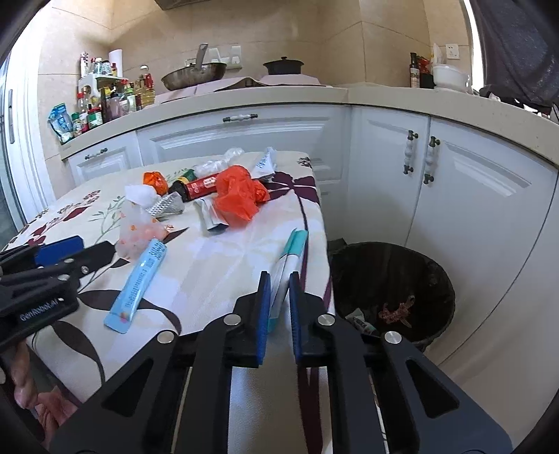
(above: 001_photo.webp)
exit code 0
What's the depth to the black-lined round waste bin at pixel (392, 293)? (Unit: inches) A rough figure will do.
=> Depth: 17 inches.
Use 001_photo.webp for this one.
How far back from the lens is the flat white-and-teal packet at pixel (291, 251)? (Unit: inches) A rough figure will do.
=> Roughly 6 inches from the viewpoint.
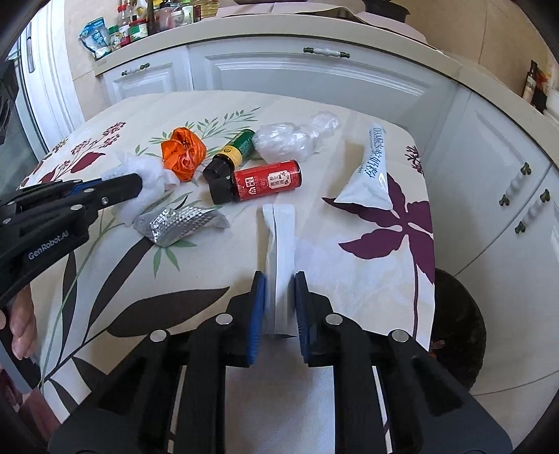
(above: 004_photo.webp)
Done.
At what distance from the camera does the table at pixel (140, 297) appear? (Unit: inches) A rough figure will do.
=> Maybe 5 inches.
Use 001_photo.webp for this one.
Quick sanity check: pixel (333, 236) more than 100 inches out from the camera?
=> no
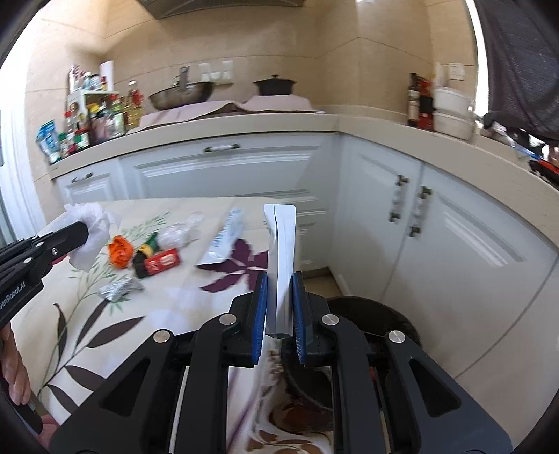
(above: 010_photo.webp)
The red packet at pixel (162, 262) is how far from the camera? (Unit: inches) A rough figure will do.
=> About 10 inches from the camera.
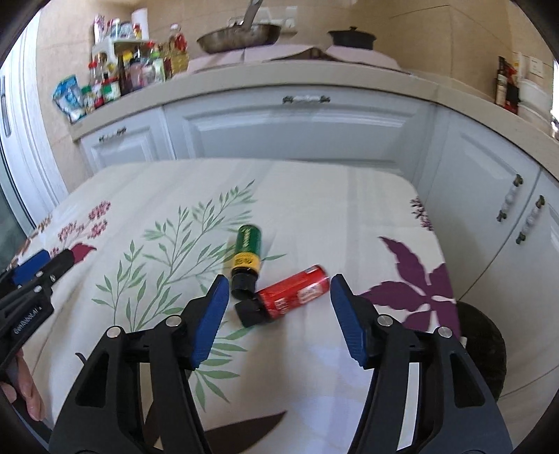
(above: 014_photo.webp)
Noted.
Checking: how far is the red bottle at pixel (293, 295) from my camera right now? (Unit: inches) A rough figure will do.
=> Depth: 6 inches.
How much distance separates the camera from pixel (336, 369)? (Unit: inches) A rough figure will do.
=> Close to 5 inches.
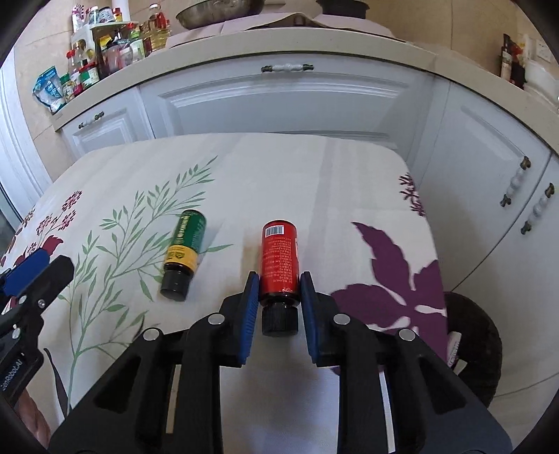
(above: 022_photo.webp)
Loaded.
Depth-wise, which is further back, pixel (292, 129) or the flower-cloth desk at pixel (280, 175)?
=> I'd go with pixel (292, 129).
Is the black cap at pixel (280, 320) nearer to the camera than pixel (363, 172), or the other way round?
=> Pretty sure it's the black cap at pixel (280, 320).
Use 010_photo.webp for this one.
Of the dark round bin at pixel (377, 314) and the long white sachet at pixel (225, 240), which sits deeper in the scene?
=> The dark round bin is more distant.
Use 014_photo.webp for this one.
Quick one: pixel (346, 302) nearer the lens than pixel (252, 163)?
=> yes
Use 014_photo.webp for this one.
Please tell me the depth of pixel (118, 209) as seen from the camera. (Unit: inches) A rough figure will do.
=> About 11 inches.
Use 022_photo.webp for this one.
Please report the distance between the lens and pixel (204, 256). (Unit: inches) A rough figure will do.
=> 6 inches, roughly.
